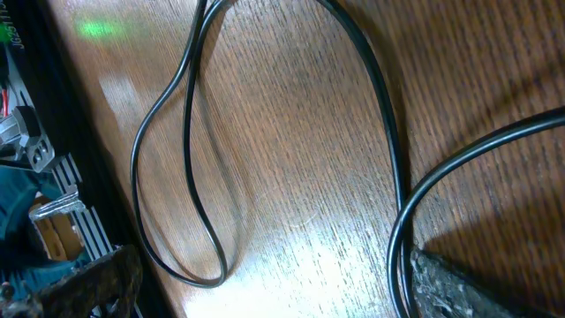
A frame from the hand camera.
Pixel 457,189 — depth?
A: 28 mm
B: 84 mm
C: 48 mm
B
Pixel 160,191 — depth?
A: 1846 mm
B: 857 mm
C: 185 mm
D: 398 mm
C
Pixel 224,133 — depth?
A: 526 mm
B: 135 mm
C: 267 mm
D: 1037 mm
B
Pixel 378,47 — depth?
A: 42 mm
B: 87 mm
B
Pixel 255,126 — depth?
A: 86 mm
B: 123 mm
B
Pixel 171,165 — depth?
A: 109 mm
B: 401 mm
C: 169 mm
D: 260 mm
C
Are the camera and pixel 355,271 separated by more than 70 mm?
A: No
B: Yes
B
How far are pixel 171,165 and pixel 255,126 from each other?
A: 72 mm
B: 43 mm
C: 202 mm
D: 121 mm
A
